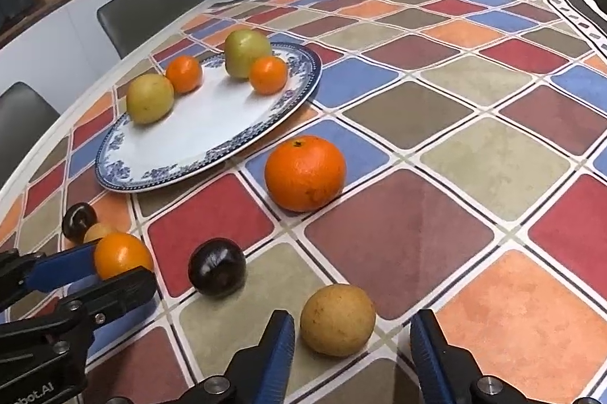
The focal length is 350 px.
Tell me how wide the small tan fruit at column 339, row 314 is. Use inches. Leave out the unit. 1.0
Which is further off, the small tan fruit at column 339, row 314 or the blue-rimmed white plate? blue-rimmed white plate
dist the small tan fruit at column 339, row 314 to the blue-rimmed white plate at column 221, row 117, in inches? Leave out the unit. 8.4
